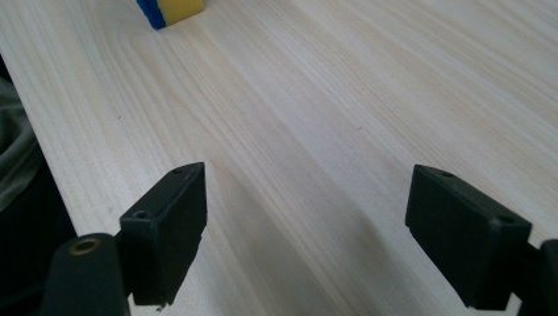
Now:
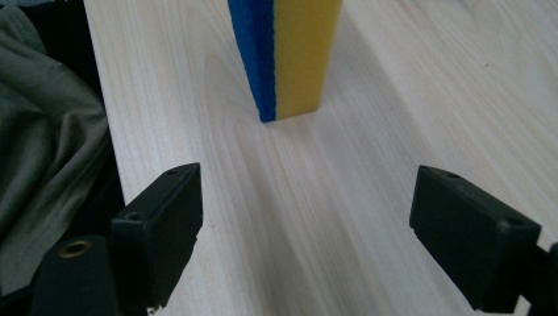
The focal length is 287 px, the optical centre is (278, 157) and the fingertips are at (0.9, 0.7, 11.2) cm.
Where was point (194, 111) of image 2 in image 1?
[90, 36]
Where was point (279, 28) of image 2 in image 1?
out of view
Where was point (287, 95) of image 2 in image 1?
out of view
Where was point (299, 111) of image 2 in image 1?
[187, 14]
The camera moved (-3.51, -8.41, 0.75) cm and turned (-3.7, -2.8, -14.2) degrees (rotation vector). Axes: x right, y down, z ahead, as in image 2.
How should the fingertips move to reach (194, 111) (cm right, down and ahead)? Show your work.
In image 1: (90, 36)
Lens distortion: small
With the camera's turn undone = (90, 36) rotated by (3.7, 2.8, 14.2) degrees = (141, -24)
Parallax in y = -24 − 111 = -135 px
Pixels from centre = -24 − 157 = -181 px
Depth = (focal length × move down − pixels from centre × move ahead) / parallax = (287 × (-8.41) − (-181) × 0.75) / (-135) = (-2413.67 − (-135.75)) / (-135) = -2277.92 / (-135) = 16.9 cm
Right of the camera = (x − centre x) × depth / focal length = (194 − 278) × 16.9 / 287 = -4.9 cm
Down from the camera = (y − centre y) × depth / focal length = (111 − 157) × 16.9 / 287 = -2.7 cm
From the fingertips = (right, down, depth) − fingertips = (-4.9, -2.7, 16.9) − (0.9, 0.7, 11.2) = (-5.8, -3.4, 5.7) cm
Between the fingers? no
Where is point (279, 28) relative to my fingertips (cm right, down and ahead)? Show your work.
In image 1: out of view, so can't triangulate
Depth by eye ≈ 10.2 cm
Right of the camera = (x − centre x) × depth / focal length = (279 − 278) × 10.2 / 287 = 0.0 cm
Down from the camera = (y − centre y) × depth / focal length = (28 − 157) × 10.2 / 287 = -4.6 cm
From the fingertips = (right, down, depth) − fingertips = (0.0, -4.6, 10.2) − (0.9, 0.7, 11.2) = (-0.9, -5.3, -1.0) cm
Between the fingers? no
